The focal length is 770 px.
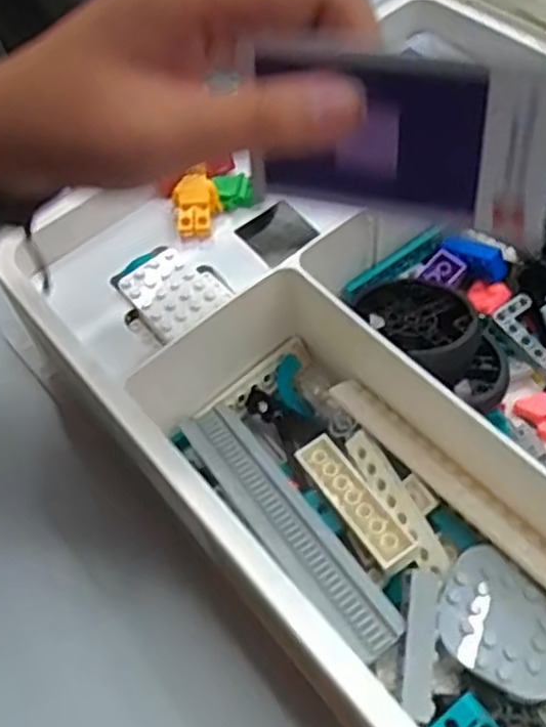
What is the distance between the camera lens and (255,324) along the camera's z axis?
1.140ft

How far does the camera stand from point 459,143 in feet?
0.641

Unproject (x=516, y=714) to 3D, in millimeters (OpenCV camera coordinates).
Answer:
(83, 119, 279)

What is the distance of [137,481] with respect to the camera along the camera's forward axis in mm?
386

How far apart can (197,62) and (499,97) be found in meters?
0.079

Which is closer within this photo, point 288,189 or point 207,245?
point 288,189

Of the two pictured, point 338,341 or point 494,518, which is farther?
point 338,341

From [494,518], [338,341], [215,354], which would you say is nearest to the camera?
[494,518]

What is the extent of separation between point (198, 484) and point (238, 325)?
0.086 meters

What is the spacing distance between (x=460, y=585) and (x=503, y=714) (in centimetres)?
4.3

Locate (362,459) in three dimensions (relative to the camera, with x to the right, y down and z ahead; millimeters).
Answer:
(37, 40, 331)

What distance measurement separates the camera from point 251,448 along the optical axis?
0.350 m

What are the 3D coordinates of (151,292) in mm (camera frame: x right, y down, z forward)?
(-54, -32, 335)

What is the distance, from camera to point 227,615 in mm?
353

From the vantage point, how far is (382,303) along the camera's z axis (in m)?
0.365

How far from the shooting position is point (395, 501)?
32.1 centimetres

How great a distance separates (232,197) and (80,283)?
0.277 feet

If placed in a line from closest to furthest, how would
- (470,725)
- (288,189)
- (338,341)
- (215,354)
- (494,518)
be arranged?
1. (288,189)
2. (470,725)
3. (494,518)
4. (215,354)
5. (338,341)

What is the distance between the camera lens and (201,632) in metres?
0.353

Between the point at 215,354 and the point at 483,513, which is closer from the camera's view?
the point at 483,513

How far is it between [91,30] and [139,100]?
27 millimetres

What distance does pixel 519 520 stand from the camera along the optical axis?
308mm

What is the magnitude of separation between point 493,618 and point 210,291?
0.168 meters
